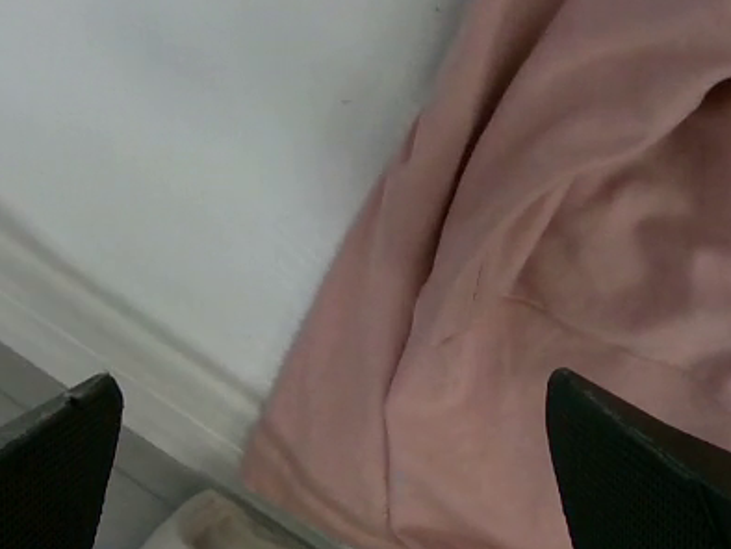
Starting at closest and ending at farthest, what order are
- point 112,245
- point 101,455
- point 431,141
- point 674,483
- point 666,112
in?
point 674,483
point 101,455
point 666,112
point 431,141
point 112,245

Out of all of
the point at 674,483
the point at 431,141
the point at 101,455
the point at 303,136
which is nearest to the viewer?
the point at 674,483

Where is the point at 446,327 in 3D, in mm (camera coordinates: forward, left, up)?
(237, -26, -17)

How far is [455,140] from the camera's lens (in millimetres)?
219

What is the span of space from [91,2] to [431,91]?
121 mm

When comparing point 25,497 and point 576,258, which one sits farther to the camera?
point 576,258

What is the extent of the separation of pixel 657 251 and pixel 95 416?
16.4 cm

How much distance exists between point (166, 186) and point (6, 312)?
0.098 metres

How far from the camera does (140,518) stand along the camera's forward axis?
0.321 m

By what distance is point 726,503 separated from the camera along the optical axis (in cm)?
8.2

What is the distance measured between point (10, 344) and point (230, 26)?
0.169 m

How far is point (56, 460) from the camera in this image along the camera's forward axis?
112 mm

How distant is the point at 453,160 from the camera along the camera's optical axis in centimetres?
22.2

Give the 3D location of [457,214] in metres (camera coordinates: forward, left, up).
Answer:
(0.224, -0.028, 0.018)

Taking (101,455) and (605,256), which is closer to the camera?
(101,455)

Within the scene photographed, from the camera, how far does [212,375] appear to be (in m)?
0.291

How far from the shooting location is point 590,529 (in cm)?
12.2

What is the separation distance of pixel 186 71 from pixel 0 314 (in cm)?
13.8

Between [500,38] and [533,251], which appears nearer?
[500,38]

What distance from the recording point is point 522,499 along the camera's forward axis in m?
0.270

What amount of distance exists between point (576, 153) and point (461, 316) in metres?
0.065

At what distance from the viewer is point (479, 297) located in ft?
0.774

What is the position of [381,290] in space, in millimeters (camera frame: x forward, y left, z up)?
(254, -5, -6)
